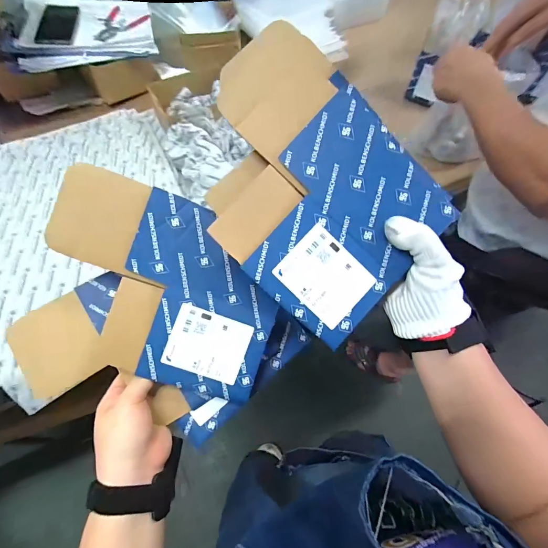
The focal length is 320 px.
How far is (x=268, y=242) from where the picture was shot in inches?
10.82

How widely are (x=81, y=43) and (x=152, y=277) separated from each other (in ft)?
2.585

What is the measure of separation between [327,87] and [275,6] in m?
0.910

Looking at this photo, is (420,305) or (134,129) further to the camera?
(134,129)

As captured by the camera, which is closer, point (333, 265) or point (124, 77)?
point (333, 265)

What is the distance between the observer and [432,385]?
0.304 m

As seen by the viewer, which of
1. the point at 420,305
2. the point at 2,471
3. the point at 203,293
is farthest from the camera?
the point at 2,471

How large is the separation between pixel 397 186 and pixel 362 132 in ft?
0.184

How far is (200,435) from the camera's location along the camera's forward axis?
326mm

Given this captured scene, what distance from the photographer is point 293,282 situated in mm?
277

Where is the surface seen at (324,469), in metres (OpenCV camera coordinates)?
(0.061, 0.237, 0.387)

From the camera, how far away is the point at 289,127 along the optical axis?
28.8 cm

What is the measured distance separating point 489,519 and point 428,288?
15.9cm

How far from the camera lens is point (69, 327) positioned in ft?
1.063

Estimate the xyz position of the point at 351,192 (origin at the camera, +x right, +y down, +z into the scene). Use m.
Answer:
(0.069, -0.072, 0.282)

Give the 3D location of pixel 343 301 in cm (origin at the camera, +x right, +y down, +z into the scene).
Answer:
(6.2, 2.4, 28.2)

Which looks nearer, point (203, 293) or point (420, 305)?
point (420, 305)

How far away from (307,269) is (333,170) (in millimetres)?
90

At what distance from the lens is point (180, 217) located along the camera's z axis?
1.013 feet

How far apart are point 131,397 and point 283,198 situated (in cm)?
22.5

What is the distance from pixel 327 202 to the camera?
0.924ft

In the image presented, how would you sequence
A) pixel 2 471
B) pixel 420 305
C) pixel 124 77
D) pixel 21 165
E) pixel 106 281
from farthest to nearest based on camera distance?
pixel 2 471
pixel 124 77
pixel 21 165
pixel 106 281
pixel 420 305

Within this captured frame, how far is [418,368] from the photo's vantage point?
1.010ft
